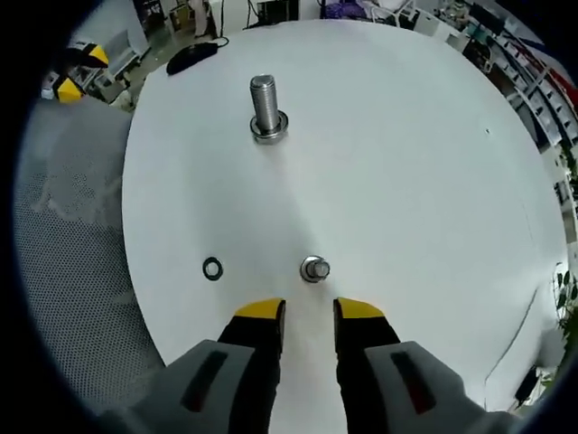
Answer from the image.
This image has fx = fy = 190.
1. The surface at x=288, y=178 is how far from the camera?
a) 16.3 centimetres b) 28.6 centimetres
a)
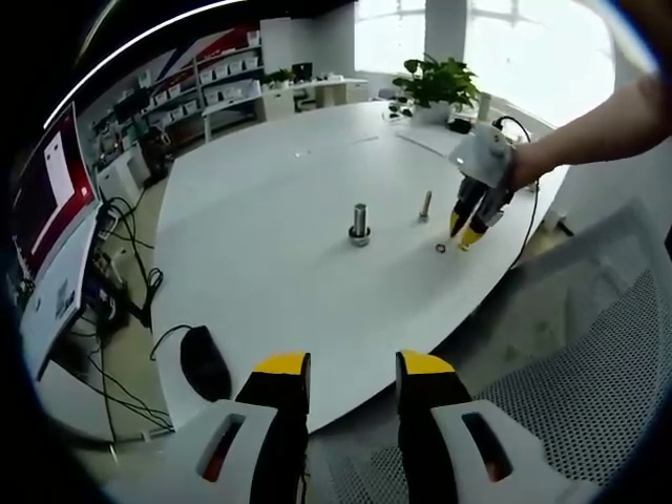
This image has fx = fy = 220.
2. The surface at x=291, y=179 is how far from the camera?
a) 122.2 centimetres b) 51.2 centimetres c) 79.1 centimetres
b)
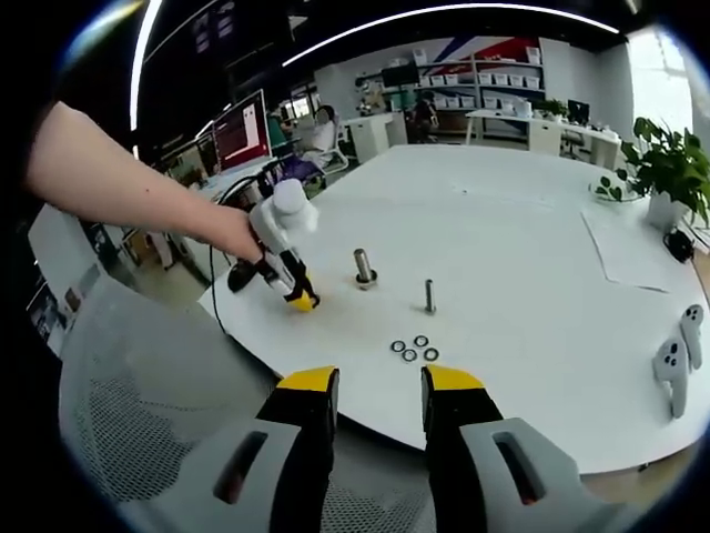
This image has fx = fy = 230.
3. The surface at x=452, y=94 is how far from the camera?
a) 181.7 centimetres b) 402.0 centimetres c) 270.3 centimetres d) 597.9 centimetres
b)
